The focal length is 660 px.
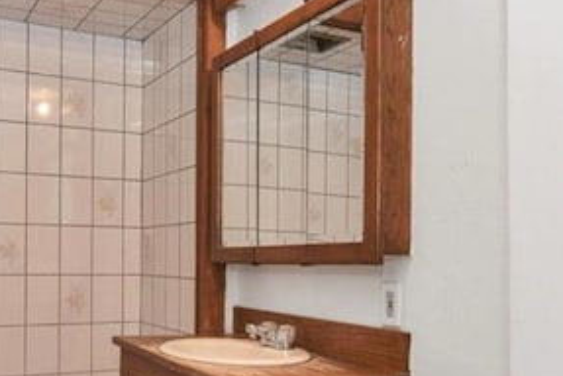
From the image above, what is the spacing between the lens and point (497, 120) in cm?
153

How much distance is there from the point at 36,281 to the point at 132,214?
59 cm

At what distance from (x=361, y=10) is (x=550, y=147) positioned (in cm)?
106

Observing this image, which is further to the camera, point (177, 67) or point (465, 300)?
point (177, 67)

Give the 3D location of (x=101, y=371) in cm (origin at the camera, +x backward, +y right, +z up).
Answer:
(-317, -91, -92)

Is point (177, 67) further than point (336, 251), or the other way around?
point (177, 67)

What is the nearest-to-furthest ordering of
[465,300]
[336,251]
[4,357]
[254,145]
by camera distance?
[465,300] → [336,251] → [254,145] → [4,357]

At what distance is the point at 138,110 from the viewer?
3.38 metres

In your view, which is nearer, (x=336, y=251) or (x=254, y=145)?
(x=336, y=251)

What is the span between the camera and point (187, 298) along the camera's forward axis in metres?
2.73

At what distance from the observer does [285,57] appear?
2209 millimetres

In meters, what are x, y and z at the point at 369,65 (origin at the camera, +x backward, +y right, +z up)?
(-1.81, 0.22, 0.32)

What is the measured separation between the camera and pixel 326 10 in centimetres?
200

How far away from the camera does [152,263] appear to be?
317 centimetres

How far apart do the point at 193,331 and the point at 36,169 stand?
1.15 metres

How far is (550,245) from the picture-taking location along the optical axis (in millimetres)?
883

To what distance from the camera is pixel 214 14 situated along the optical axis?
2634 mm

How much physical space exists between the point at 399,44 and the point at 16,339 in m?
2.24

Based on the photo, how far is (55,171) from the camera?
3.14m

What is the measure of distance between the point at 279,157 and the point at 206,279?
625 mm

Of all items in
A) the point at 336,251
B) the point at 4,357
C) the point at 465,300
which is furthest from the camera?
the point at 4,357

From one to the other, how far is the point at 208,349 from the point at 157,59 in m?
1.64

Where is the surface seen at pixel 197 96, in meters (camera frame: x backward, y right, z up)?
(-2.75, -0.35, 0.37)
